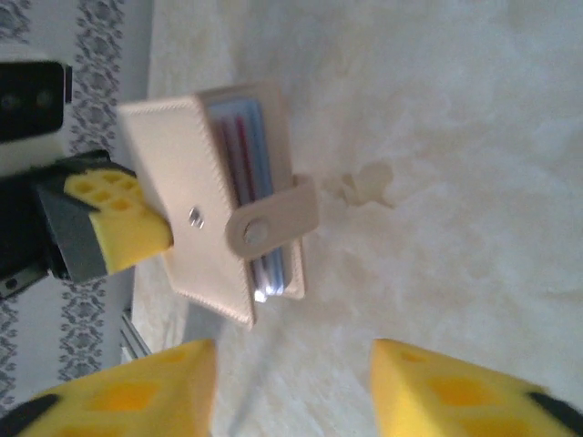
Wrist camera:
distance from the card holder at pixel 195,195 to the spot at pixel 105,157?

Around 5.2 inches

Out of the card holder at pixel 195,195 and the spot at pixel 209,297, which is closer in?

The card holder at pixel 195,195

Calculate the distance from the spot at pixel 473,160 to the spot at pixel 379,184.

Around 2.1 inches

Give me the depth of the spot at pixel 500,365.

Around 5.9 inches

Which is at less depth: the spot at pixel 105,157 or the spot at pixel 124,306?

The spot at pixel 105,157

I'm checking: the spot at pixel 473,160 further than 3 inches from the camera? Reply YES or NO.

YES

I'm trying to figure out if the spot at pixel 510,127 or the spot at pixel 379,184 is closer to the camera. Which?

The spot at pixel 510,127

